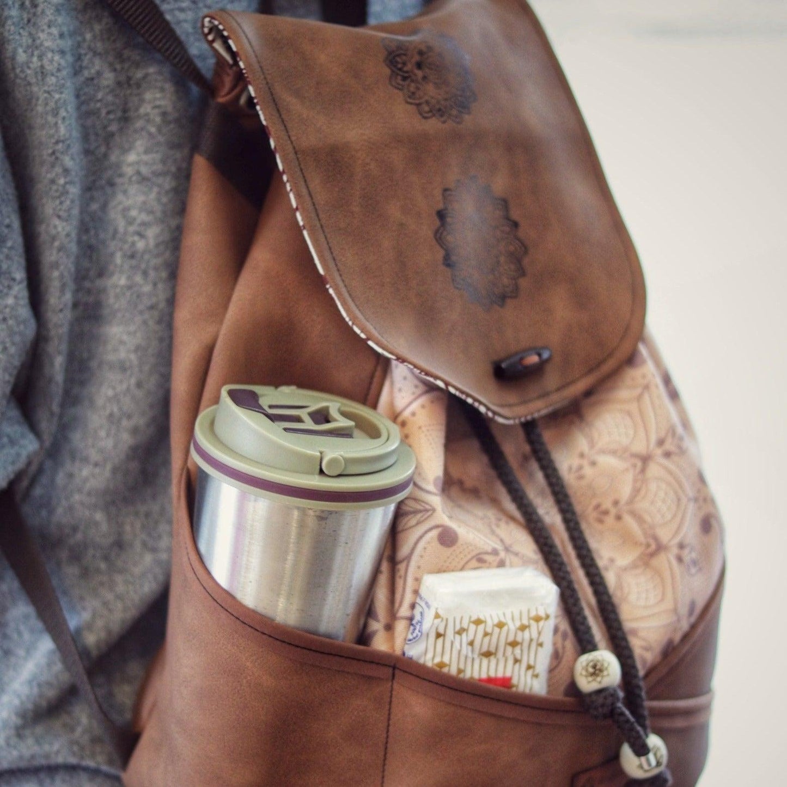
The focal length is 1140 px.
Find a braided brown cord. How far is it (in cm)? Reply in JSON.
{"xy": [590, 574], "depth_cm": 51.2}
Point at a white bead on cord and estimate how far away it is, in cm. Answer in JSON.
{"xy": [646, 761], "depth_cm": 49.1}
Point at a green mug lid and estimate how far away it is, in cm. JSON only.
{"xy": [303, 447], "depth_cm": 42.0}
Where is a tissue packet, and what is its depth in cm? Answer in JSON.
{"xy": [486, 626], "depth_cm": 46.5}
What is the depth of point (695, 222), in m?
0.673
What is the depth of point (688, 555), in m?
0.531
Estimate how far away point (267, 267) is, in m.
0.488
